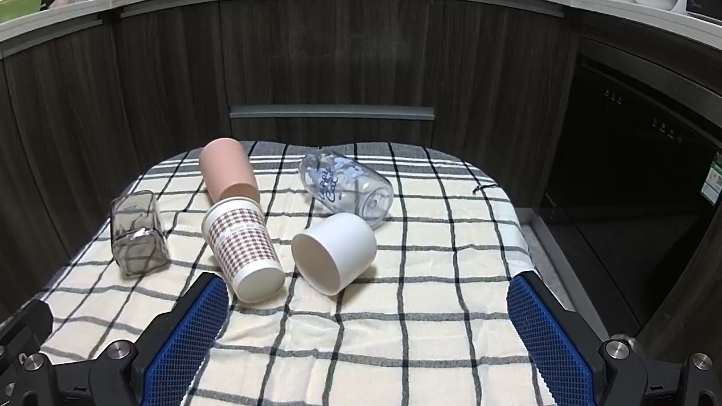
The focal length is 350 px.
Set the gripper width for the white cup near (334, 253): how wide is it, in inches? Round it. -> approximately 3 inches
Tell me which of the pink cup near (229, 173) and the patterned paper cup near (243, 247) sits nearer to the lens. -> the patterned paper cup
